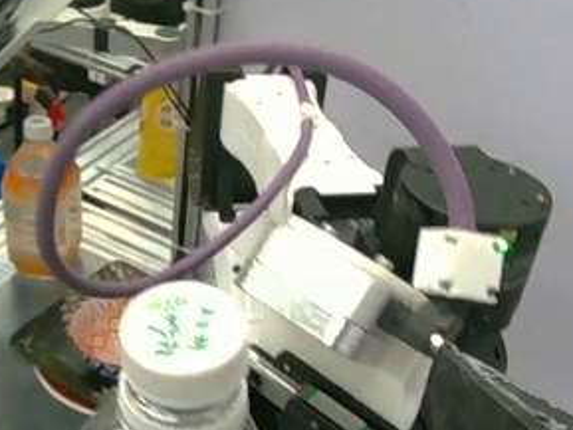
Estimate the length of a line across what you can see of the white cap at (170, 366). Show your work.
Physical size ≈ 2.8 cm
Endpoints: (121, 366), (246, 366)
Size in pixels = 246 - 121 = 125 px
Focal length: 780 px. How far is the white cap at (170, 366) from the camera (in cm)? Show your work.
Distance = focal length * physical size / size in pixels = 780 * 2.8 / 125 = 17.5 cm
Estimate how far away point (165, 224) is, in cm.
109.8
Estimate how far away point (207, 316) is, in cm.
17.8
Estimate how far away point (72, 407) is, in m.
0.834
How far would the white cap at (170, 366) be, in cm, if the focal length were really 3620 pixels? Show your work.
Distance = focal length * physical size / size in pixels = 3620 * 2.8 / 125 = 81.1 cm
